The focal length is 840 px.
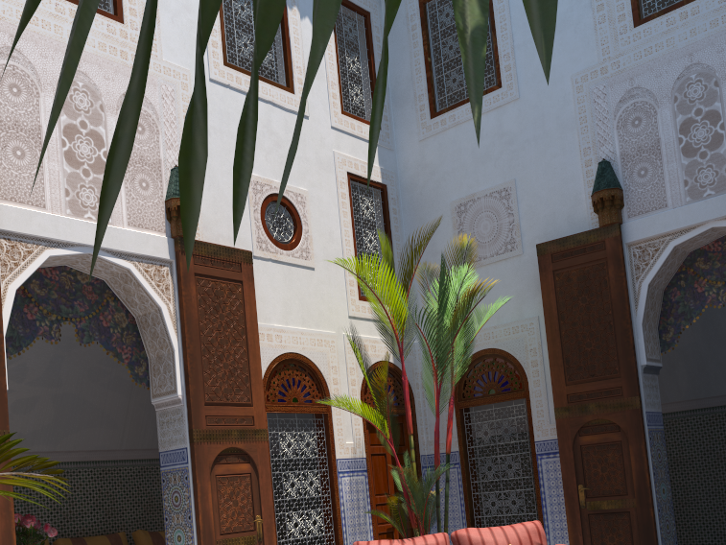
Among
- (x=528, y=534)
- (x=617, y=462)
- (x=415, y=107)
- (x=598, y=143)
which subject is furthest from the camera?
(x=415, y=107)

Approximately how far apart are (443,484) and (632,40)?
10.8ft

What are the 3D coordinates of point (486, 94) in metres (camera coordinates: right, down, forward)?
(0.90, -1.27, 6.52)

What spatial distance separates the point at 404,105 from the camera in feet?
23.1

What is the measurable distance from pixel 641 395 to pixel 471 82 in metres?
4.41

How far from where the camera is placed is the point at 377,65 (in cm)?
709

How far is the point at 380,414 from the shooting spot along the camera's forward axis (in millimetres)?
5060

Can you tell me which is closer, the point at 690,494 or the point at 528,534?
the point at 528,534

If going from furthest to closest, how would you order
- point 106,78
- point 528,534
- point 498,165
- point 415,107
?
point 415,107 > point 498,165 > point 106,78 > point 528,534

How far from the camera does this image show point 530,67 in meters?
6.31

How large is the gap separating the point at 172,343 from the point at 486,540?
2.12 metres

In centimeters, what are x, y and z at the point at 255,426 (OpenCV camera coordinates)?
(-66, 94, 507)

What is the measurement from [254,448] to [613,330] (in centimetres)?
243

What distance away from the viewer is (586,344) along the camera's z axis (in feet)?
18.3

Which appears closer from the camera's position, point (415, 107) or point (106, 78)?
point (106, 78)

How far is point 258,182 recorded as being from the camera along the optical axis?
18.8 feet

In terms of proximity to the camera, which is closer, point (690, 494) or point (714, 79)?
point (714, 79)

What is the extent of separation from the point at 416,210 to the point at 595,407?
220cm

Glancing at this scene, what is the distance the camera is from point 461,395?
6.29 meters

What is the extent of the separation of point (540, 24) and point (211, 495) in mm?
3840

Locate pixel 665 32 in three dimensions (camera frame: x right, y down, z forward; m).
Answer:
(1.90, -1.48, 5.68)

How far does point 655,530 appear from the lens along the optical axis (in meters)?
5.10

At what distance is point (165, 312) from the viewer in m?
4.86
